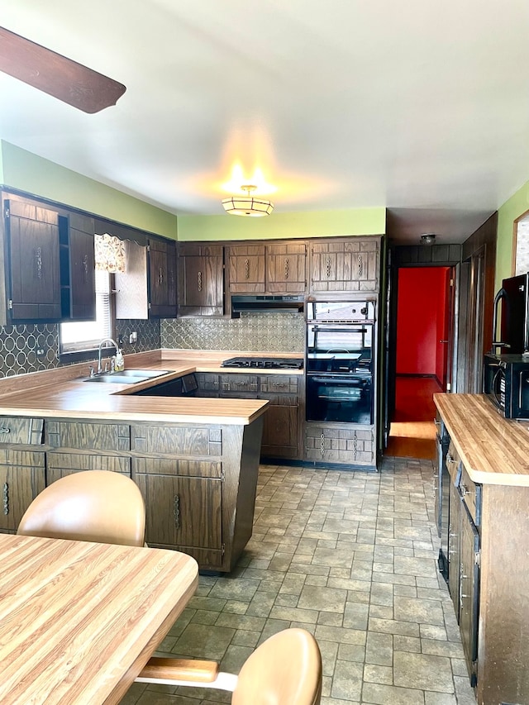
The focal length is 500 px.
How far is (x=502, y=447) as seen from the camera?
6.46ft

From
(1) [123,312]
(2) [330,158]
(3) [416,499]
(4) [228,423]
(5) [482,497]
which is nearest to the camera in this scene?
(5) [482,497]

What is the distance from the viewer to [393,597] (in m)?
2.63

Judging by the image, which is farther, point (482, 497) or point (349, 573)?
point (349, 573)

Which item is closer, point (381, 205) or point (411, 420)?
point (381, 205)

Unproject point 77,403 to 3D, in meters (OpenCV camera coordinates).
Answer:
(-1.13, 0.31, 3.03)

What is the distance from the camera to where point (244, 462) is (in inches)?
109

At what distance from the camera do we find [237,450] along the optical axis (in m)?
2.69

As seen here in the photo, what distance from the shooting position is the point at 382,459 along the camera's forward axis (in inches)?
203

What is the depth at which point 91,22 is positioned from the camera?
1711 mm

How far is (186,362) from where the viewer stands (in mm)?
5504

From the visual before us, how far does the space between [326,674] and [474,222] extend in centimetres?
481

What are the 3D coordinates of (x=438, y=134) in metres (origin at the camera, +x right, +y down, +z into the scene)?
(0.95, -1.19, 2.74)

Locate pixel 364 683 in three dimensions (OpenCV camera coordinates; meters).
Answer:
(0.40, 1.32, 2.01)

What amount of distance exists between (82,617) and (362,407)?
3.85 meters

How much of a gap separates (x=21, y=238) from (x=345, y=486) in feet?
10.3

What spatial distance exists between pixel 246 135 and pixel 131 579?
7.62 ft

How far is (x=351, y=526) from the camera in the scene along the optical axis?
11.6 ft

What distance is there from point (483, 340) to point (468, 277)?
5.99 ft

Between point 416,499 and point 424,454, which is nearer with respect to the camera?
point 416,499

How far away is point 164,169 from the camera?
351 cm

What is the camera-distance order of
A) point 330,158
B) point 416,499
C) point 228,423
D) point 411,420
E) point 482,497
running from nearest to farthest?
point 482,497, point 228,423, point 330,158, point 416,499, point 411,420

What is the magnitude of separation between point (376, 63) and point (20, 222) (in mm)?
2255
